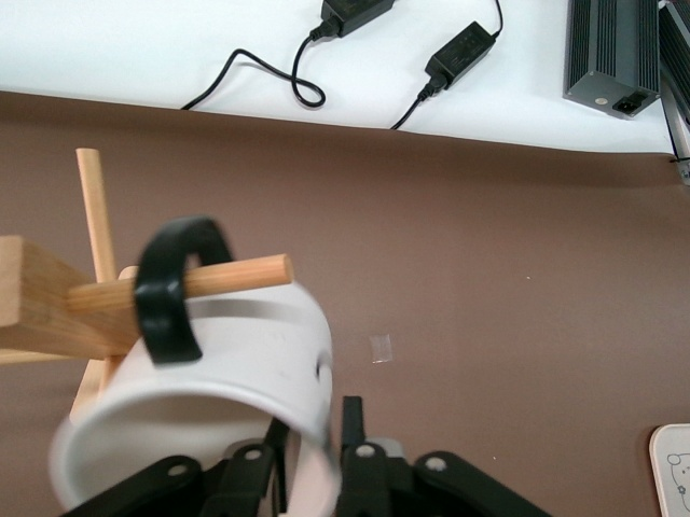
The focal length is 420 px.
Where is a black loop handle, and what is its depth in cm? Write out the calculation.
Position in the image: (183, 237)
Endpoints: (153, 362), (200, 215)
Size in pixels = √((200 - 153)² + (362 - 215)²) = 154 px
Actual size ≈ 5.2 cm
Depth = focal length × actual size / size in pixels = 420 × 5.2 / 154 = 14.2 cm
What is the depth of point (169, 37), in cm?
52.8
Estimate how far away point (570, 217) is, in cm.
57.0
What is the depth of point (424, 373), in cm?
46.9
